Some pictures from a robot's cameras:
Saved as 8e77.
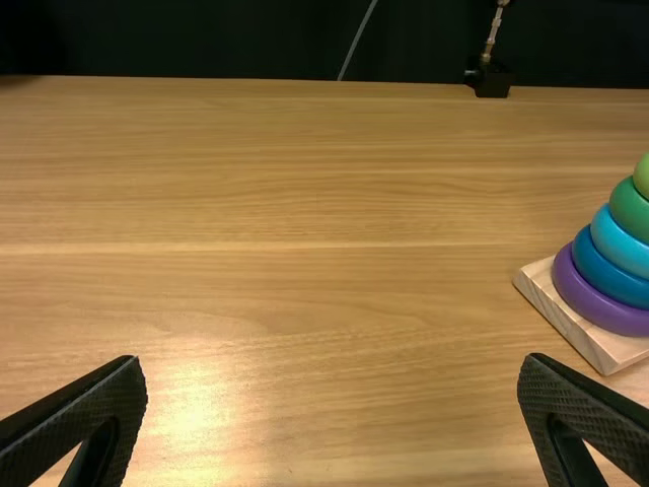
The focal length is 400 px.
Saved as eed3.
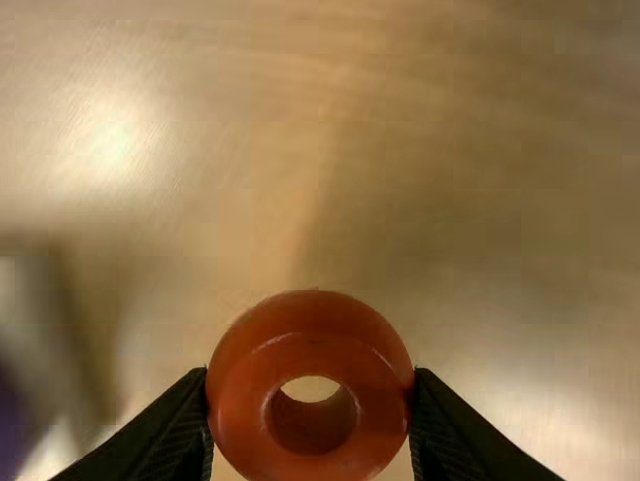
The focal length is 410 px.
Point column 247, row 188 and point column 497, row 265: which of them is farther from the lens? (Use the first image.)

point column 247, row 188

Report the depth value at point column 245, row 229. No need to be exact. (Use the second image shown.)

about 5 inches

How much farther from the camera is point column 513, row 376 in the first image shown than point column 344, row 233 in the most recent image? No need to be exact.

4 inches

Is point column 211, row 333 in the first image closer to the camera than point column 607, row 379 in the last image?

no

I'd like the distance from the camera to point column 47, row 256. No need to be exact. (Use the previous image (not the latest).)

about 11 inches

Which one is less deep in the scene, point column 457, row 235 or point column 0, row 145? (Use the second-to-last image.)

point column 457, row 235

